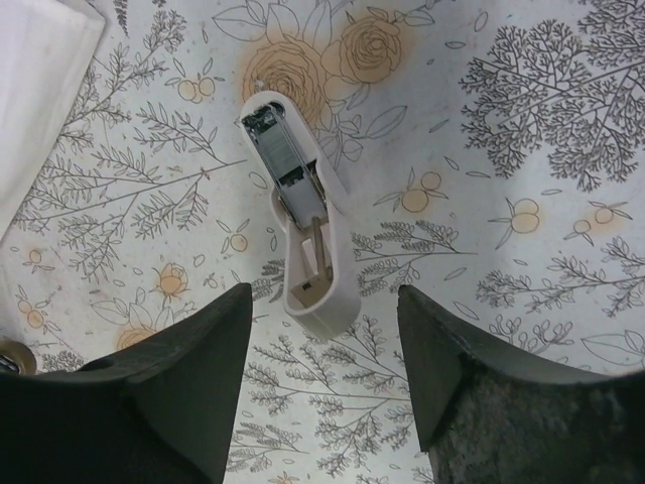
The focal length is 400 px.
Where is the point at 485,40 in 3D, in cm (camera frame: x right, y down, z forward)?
(6.3, -8.2, 15.5)

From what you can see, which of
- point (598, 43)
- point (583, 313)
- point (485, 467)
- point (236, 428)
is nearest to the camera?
point (485, 467)

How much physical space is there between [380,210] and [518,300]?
0.07 metres

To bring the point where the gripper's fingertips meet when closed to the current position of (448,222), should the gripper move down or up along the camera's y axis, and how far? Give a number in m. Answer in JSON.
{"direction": "up", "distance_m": 0.029}

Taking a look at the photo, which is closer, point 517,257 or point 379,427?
point 517,257

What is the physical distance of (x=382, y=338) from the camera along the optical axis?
0.642ft

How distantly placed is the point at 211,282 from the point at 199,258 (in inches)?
0.56

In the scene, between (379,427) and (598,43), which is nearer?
(598,43)

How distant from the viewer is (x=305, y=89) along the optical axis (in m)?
0.17

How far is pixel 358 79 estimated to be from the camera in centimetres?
16.9

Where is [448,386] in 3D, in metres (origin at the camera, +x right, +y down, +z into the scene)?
(0.027, 0.031, 0.087)

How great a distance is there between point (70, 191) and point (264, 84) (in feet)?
0.41

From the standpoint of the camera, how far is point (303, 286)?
0.423ft

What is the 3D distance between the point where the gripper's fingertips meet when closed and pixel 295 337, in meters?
0.07

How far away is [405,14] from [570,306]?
14.3 centimetres

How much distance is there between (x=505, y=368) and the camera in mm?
73

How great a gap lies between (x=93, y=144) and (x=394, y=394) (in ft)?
0.67

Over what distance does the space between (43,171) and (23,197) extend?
19 mm

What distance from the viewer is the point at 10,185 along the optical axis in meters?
0.20

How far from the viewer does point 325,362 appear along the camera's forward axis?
20.6 cm

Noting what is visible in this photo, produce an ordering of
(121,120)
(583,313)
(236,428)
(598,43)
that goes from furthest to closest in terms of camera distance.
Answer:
1. (236,428)
2. (121,120)
3. (583,313)
4. (598,43)

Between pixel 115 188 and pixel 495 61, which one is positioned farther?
pixel 115 188

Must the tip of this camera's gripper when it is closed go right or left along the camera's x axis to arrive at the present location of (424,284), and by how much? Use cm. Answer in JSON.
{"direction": "right", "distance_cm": 4.7}

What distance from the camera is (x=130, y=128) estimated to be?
0.649 ft

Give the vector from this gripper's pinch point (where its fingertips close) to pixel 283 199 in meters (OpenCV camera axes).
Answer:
(-0.017, -0.039, 0.019)

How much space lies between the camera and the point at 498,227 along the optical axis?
6.75 inches

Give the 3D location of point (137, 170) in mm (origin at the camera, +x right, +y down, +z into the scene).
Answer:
(-97, -39, 203)
